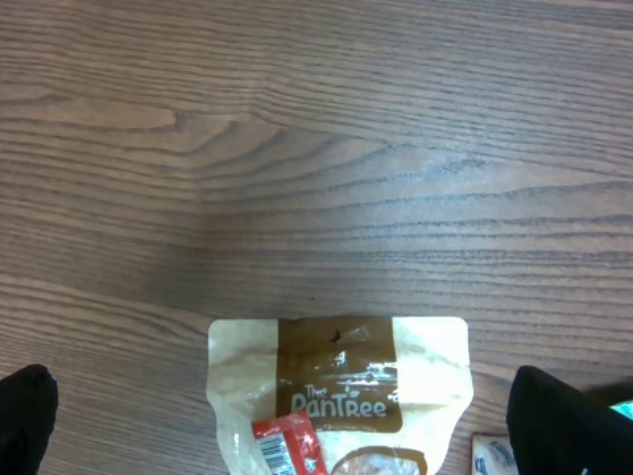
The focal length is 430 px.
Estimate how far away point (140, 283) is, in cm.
27.5
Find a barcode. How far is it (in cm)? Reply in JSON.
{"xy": [271, 443], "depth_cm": 23.9}
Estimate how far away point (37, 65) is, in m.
0.27
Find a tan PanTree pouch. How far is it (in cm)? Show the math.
Pixel: (371, 371)
Endpoints: (207, 395), (471, 395)
Apparent size = 471 - 207 = 264 px
Actual size: about 15.5 cm
Distance = focal length * actual size / apparent size = 430 * 15.5 / 264 = 25.2 cm
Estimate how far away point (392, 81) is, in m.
0.25
